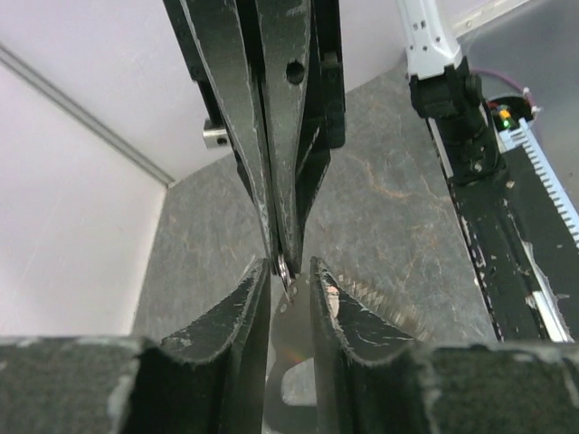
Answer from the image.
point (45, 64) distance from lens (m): 0.870
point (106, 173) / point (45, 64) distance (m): 0.269
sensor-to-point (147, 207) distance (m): 1.062
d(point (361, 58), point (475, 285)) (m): 0.563
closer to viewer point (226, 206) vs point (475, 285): point (475, 285)
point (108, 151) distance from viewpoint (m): 1.012
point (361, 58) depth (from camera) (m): 0.848
